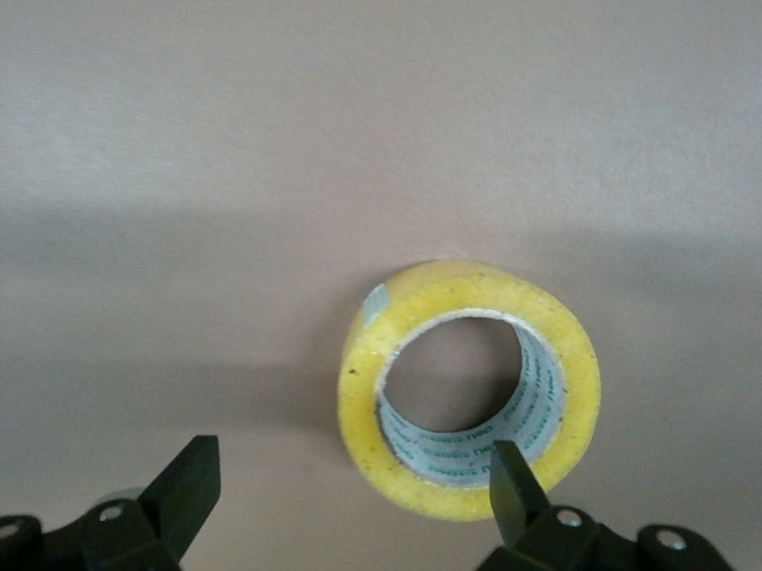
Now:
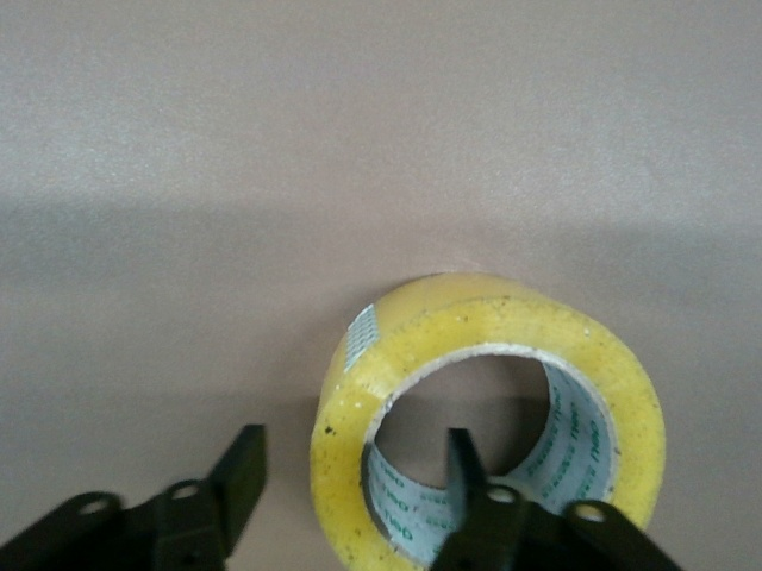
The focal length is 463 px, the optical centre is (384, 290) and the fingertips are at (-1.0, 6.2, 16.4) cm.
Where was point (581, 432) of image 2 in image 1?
[542, 380]
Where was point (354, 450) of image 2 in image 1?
[370, 386]
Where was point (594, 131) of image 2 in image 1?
[556, 149]
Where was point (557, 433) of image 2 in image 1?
[527, 385]
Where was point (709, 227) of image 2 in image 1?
[647, 225]
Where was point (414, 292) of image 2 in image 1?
[415, 272]
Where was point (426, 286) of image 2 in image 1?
[424, 268]
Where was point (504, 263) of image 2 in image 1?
[485, 252]
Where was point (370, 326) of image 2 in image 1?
[382, 296]
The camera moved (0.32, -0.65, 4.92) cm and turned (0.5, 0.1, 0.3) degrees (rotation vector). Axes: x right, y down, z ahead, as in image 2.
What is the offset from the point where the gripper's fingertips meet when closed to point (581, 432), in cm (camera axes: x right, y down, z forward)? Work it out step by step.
Same point in image 1: (542, 380)
Lens distortion: small
With the camera's turn undone = (542, 380) rotated by (-0.5, -0.1, -0.3) degrees = (542, 383)
Shift in y = 383 - 432 = -49 px
Pixels from centre = 383 - 290 = 93 px
Depth = (focal length * move down - pixels from centre * move ahead) / shift = (463 * (-0.65) - 93 * 4.92) / (-49) = (-300.95 - 457.56) / (-49) = -758.51 / (-49) = 15.5 cm
Right of the camera = (x - centre x) * depth / focal length = (581 - 384) * 15.5 / 463 = 6.6 cm
Down from the camera = (y - centre y) * depth / focal length = (432 - 290) * 15.5 / 463 = 4.8 cm
Offset = (right, down, depth) - fingertips = (6.6, 4.8, 15.5) - (-1.0, 6.2, 16.4) = (7.6, -1.4, -0.9) cm
Between the fingers? no
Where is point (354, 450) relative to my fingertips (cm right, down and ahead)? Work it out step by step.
Same point in image 1: (370, 386)
Lens distortion: small
With the camera's turn undone = (370, 386) rotated by (-0.5, -0.1, -0.3) degrees = (370, 390)
Shift in y = 390 - 450 = -60 px
Pixels from centre = 390 - 290 = 100 px
Depth = (focal length * move down - pixels from centre * move ahead) / shift = (463 * (-0.65) - 100 * 4.92) / (-60) = (-300.95 - 492) / (-60) = -792.95 / (-60) = 13.2 cm
Right of the camera = (x - centre x) * depth / focal length = (354 - 384) * 13.2 / 463 = -0.9 cm
Down from the camera = (y - centre y) * depth / focal length = (450 - 290) * 13.2 / 463 = 4.6 cm
Offset = (right, down, depth) - fingertips = (-0.9, 4.6, 13.2) - (-1.0, 6.2, 16.4) = (0.1, -1.6, -3.2) cm
Between the fingers? no
